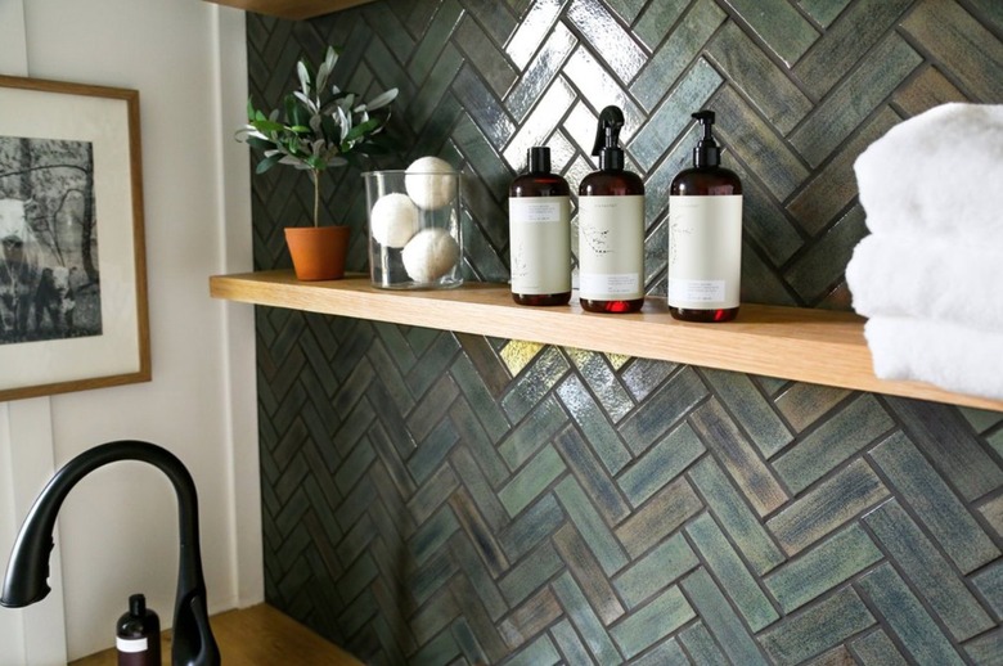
Estimate the potted olive plant located at (316, 149)'s real width, not how big it looks in the image. Use feet.
Answer:
0.6 feet
Estimate the small dark bottle located at (706, 234)'s real width, not how big it looks in the image. Use feet.
Answer:
0.2 feet
Could you tell me whether the terracotta pot located at (318, 251) would fit into a gap 0.4 feet wide?
Answer:
yes
How long is the bottle cap located at (610, 139), in feet?
Answer:
0.2 feet
From the camera's point of view, is the bottle cap located at (610, 139) or the terracotta pot located at (318, 251) farther away?
Answer:
the terracotta pot
What's the depth to the small dark bottle located at (706, 234), in feet?
Answer:
3.9 feet
